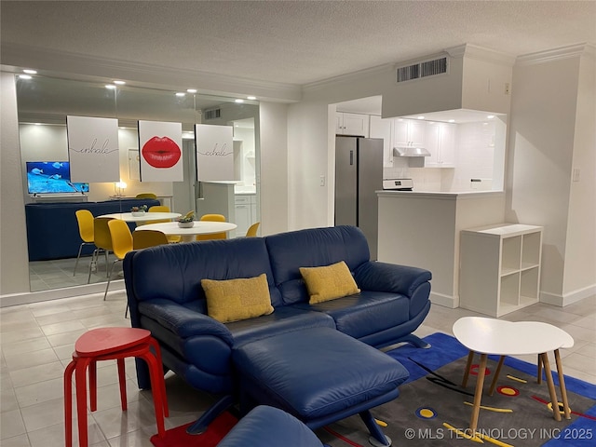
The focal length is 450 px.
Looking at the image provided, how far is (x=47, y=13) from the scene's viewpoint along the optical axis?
10.9 feet

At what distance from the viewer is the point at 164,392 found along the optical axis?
254 centimetres

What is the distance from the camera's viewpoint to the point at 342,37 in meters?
3.95

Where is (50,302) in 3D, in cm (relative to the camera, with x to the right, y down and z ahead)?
(-268, 85, 488)

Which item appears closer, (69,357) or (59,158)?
(69,357)

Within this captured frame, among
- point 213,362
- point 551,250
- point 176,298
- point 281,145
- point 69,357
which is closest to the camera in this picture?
point 213,362

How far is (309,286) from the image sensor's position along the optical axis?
335cm

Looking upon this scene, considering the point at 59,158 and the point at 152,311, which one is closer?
the point at 152,311

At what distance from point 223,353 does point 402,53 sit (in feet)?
11.5

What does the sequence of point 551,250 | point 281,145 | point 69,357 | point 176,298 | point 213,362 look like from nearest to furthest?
point 213,362 → point 176,298 → point 69,357 → point 551,250 → point 281,145

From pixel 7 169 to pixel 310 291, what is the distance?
3486 mm

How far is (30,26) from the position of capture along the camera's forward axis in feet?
11.9

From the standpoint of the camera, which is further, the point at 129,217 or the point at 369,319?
the point at 129,217

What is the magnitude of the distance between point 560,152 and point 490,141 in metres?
2.45

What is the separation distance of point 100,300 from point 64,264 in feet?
2.12

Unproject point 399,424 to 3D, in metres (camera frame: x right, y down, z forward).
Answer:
(0.55, 1.09, 2.44)

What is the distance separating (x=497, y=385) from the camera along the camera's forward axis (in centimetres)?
287

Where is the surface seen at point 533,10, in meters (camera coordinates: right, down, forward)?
(1.71, -1.55, 3.28)

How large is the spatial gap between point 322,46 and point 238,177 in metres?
2.41

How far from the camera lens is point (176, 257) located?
295 centimetres

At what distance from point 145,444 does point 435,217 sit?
3.39 meters

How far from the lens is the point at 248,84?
227 inches

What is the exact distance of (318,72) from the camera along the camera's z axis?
17.5 ft
